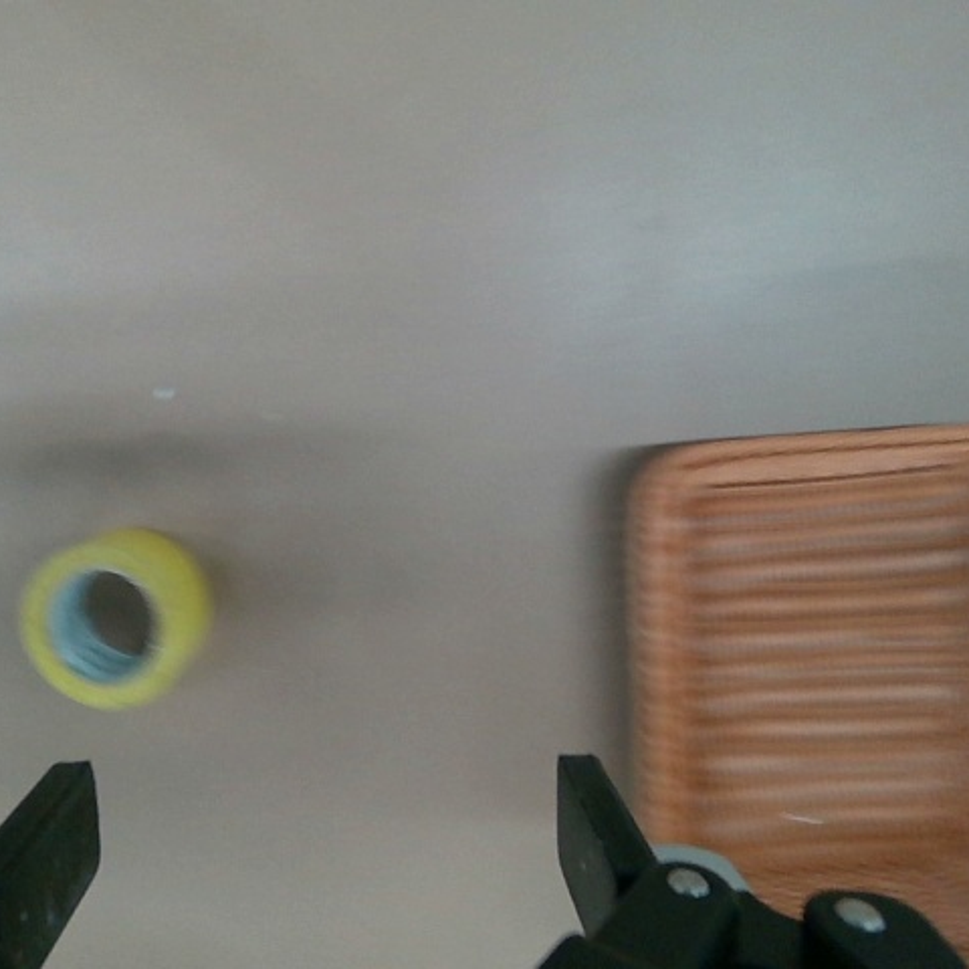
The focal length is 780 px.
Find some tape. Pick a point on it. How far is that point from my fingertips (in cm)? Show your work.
Where the fingertips would meet: at (329, 772), depth ≈ 16.4 cm
Tape: at (114, 655), depth ≈ 53.0 cm
Ahead = object depth − fingertip depth = 53.0 − 16.4 = 36.6 cm
Right of the fingertips ≈ -17.0 cm
Down from the fingertips ≈ 5.4 cm
Straight-line distance = √(ahead² + right² + down²) = √(36.6² + (-17.0)² + 5.4²) = 40.7 cm
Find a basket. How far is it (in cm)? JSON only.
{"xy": [826, 580], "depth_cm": 48.7}
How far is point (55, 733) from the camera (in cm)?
55.6
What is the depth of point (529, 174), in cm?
46.5
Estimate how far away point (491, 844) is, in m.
0.54
